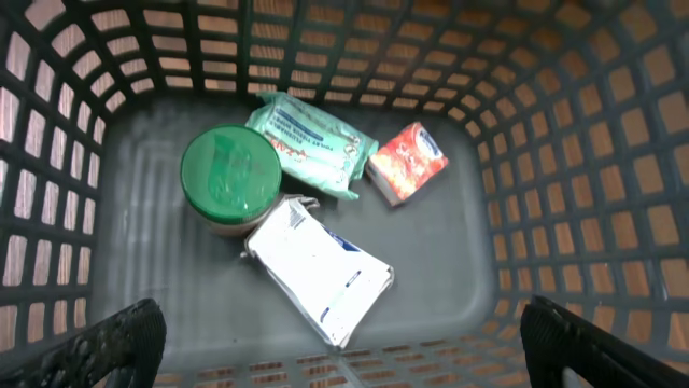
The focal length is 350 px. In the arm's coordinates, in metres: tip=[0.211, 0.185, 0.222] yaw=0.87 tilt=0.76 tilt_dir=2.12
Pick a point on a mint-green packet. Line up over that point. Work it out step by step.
Mint-green packet: at (324, 150)
Going straight down, the gripper lands at: (271, 296)
Offset right in the picture ≈ 0.037 m
Offset up in the picture ≈ 0.128 m
Picture right, in the arm's axes = (cos(yaw), sin(yaw)) = (cos(0.87), sin(0.87)) = (0.645, 0.764)
Picture up, in the arm's axes = (-sin(yaw), cos(yaw)) = (-0.764, 0.645)
Move = offset right × picture right + offset up × picture up = 0.037 × (0.645, 0.764) + 0.128 × (-0.764, 0.645) = (-0.074, 0.111) m
Target = tip + move = (0.211, 0.185) + (-0.074, 0.111) = (0.137, 0.296) m
Distance to move = √((-0.074)² + 0.111²) = 0.133 m
Lined up before moving (within 0.02 m)? 0.133 ≥ 0.02, so no
